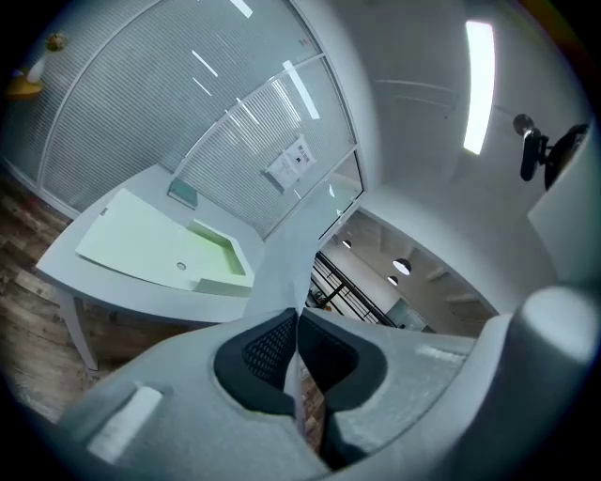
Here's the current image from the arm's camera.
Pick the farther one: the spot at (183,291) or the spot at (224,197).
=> The spot at (224,197)
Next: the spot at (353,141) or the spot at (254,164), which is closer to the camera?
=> The spot at (254,164)
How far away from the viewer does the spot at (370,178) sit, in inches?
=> Approx. 85.2 inches
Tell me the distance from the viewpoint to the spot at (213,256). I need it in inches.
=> Approx. 20.6 inches
